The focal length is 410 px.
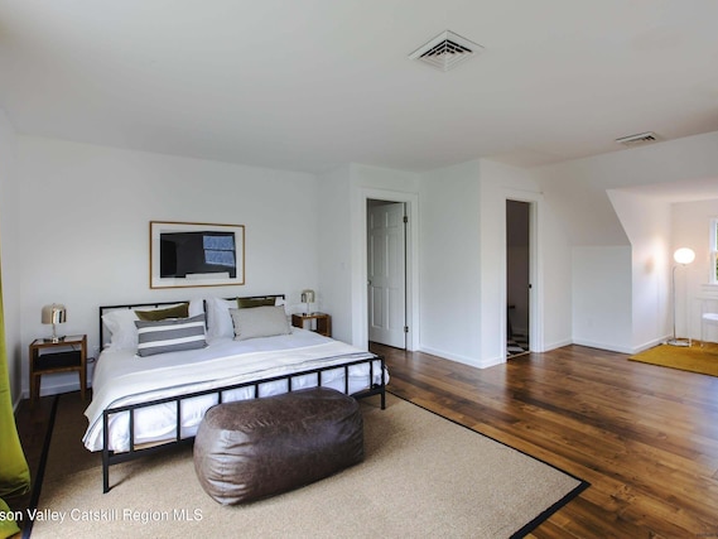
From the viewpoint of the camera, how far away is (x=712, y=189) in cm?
508

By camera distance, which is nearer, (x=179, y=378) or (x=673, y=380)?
(x=179, y=378)

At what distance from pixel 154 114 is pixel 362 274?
2.77 m

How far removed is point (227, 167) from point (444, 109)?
2913 millimetres

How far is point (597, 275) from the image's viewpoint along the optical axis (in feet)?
19.0

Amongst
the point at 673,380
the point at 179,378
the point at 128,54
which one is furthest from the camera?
the point at 673,380

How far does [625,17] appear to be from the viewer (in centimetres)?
196

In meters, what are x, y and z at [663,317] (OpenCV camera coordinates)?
(4.67, 0.74, 6.12)

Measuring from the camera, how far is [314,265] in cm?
570

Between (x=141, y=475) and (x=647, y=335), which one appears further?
(x=647, y=335)

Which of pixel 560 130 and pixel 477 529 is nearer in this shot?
pixel 477 529

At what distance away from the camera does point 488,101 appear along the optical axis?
9.94 ft

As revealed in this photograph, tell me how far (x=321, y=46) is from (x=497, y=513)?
2699mm

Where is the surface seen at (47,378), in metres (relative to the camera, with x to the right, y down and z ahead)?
(-3.02, 1.06, 4.10)

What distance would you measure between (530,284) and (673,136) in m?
2.38

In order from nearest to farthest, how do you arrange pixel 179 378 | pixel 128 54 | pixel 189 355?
1. pixel 128 54
2. pixel 179 378
3. pixel 189 355

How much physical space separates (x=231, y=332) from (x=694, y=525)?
3911 mm

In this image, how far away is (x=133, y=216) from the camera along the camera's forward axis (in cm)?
449

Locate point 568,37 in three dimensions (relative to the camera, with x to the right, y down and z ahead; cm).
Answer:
(112, -124, 216)

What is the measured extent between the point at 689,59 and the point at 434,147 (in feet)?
7.27

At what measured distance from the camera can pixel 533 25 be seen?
6.75 ft

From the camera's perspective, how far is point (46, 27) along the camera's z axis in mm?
2134

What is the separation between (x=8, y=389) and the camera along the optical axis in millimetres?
2221
